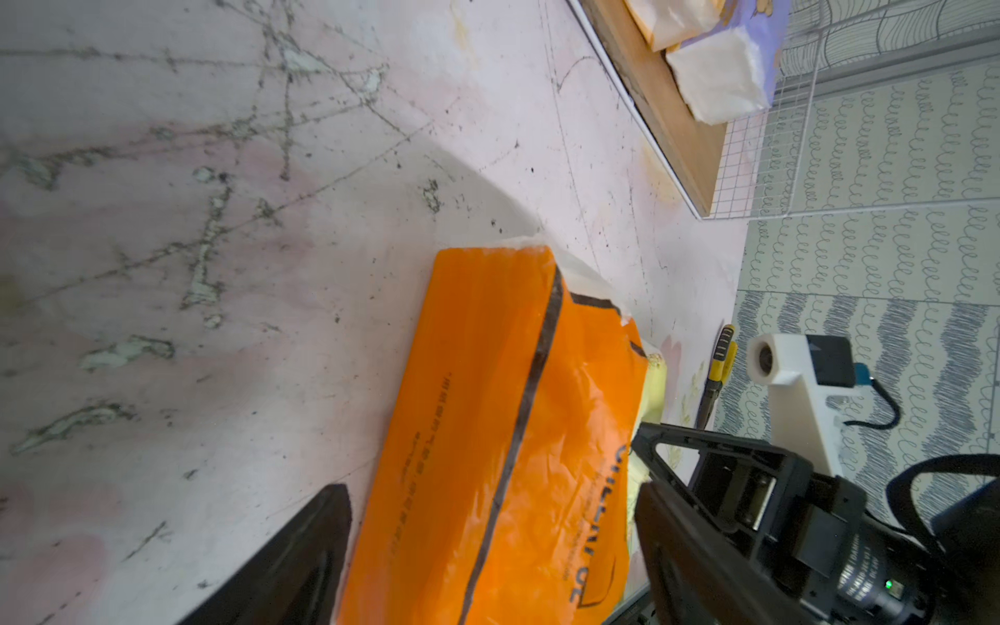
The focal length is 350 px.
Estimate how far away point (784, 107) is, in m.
0.638
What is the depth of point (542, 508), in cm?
11.5
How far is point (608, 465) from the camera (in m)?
0.123
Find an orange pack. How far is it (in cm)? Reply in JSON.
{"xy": [491, 539], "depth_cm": 10.9}
